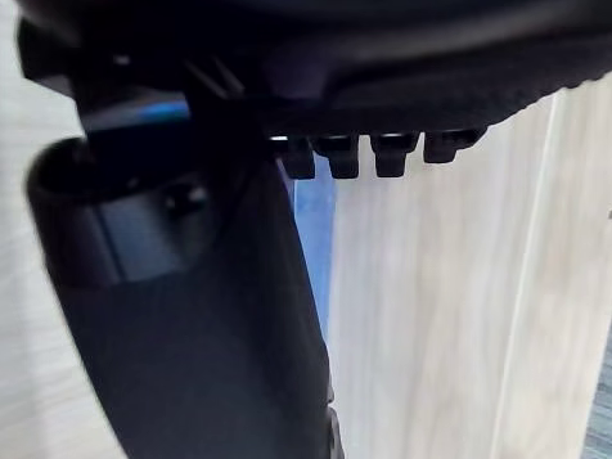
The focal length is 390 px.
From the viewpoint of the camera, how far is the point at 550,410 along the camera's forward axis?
0.508 metres

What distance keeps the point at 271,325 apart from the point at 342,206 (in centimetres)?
17.8

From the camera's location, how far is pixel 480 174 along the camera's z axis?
17.2cm

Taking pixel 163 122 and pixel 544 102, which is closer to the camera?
pixel 163 122

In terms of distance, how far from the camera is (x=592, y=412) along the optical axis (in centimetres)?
52.2

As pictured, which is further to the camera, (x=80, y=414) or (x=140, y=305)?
(x=80, y=414)

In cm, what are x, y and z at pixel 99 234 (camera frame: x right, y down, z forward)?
(-2.4, 0.1, 4.9)

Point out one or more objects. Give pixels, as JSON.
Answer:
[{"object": "blue folder", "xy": [314, 234]}]

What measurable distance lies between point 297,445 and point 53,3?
7.1 cm

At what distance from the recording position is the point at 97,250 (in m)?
0.050

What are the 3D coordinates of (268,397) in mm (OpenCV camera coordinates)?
(-6, 27, 62)

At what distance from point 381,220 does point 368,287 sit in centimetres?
4.2

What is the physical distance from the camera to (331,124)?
6.5 centimetres

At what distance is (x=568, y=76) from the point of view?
52 millimetres

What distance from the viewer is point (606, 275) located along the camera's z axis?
1.501 feet

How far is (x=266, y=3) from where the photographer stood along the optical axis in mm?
43

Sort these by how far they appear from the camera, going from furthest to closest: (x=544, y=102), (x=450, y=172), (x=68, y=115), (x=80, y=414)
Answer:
(x=80, y=414) → (x=68, y=115) → (x=450, y=172) → (x=544, y=102)
